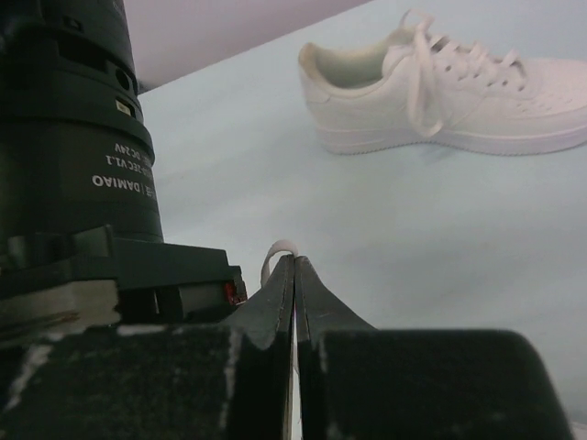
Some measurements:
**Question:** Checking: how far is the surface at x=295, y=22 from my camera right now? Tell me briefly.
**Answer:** The range from the camera to the surface at x=295, y=22 is 57.1 cm.

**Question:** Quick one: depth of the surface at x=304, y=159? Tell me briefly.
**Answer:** The camera is separated from the surface at x=304, y=159 by 42.8 cm.

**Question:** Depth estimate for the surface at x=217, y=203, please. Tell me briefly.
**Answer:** The range from the camera to the surface at x=217, y=203 is 43.5 cm.

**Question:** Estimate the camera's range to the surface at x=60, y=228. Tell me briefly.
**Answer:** In this image, the depth of the surface at x=60, y=228 is roughly 8.4 cm.

